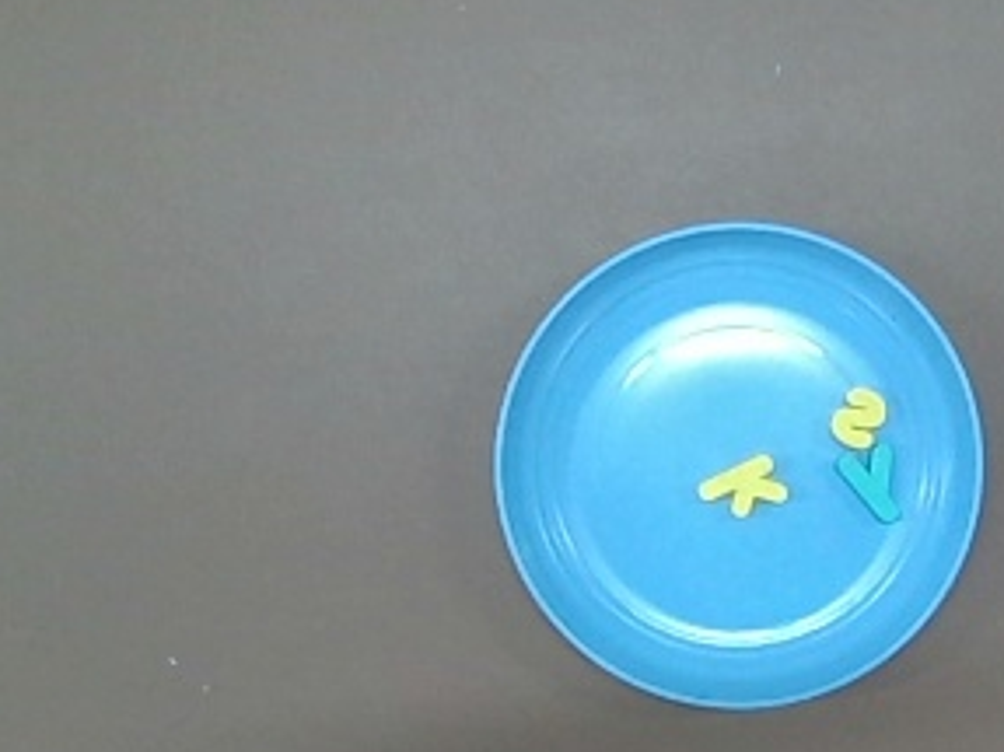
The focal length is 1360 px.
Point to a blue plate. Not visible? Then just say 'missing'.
column 662, row 606
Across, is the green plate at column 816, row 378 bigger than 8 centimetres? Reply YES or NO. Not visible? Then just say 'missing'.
missing
